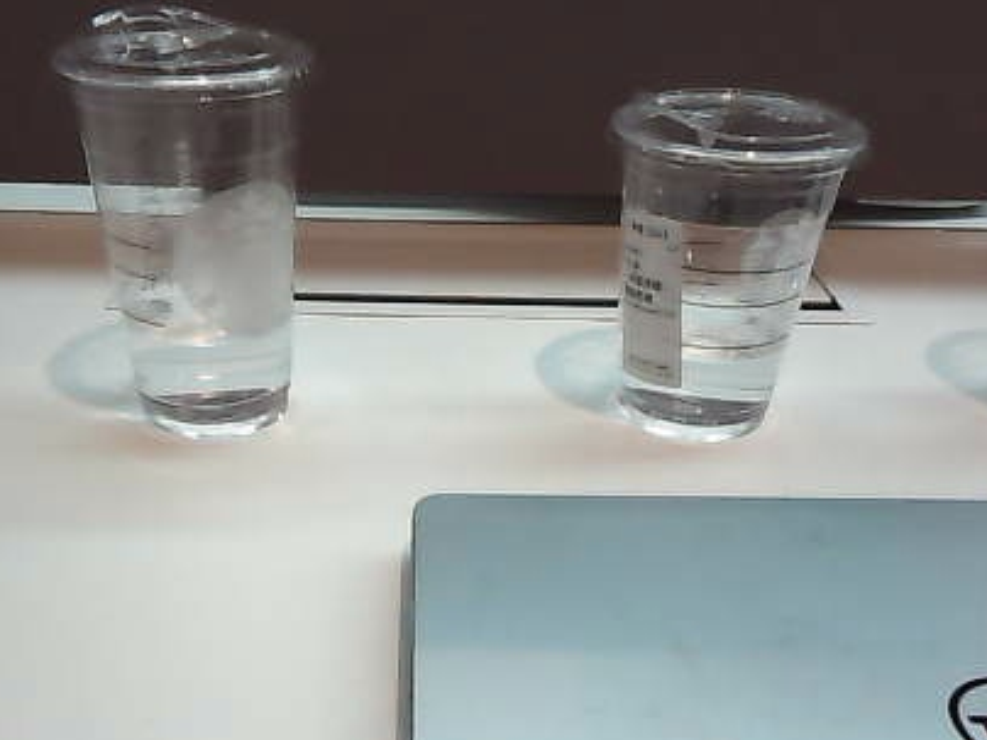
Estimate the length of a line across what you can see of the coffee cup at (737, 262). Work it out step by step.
Actual span ≈ 14.1 cm
Endpoints: (736, 436), (739, 89)
Span in pixels = √((739 − 736)² + (436 − 89)²) = 347 px
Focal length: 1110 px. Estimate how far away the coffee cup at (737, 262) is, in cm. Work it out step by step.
Distance from the camera = focal length × actual span ÷ span in pixels = 1110 × 14.1 ÷ 347 = 45.1 cm
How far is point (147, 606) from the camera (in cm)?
36.6
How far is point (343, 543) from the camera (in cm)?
39.9
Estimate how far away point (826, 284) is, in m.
0.622
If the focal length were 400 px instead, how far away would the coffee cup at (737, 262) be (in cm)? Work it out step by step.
Distance from the camera = focal length × actual span ÷ span in pixels = 400 × 14.1 ÷ 347 = 16.3 cm
